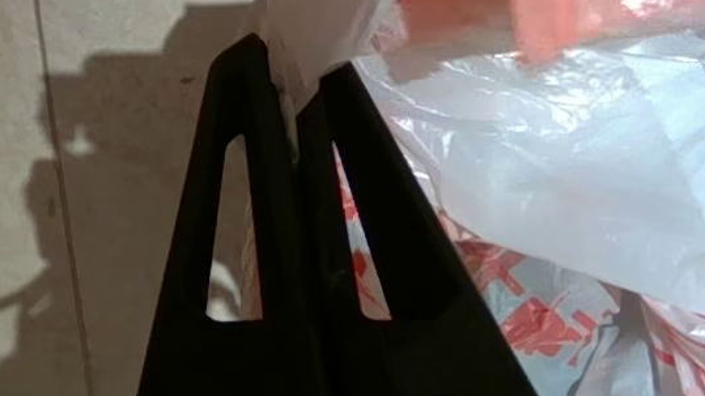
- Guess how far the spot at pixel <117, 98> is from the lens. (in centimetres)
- 44.9 cm.
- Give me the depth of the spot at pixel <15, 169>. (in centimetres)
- 44.5 cm.
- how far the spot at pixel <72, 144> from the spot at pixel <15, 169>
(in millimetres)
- 35 mm.
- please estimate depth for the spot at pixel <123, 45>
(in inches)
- 17.6 in.
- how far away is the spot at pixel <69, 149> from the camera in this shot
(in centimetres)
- 44.8 cm.
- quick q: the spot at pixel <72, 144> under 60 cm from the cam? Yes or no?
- Yes.
